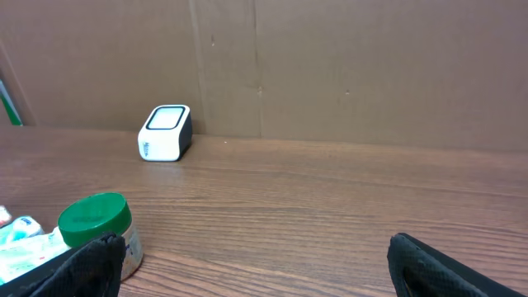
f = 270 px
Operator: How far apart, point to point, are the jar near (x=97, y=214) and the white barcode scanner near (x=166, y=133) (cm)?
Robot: 28.9 centimetres
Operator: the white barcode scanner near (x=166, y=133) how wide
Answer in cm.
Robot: 11.0 centimetres
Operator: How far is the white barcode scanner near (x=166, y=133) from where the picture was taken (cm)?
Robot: 54.9 centimetres
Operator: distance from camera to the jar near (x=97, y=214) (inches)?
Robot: 11.0 inches
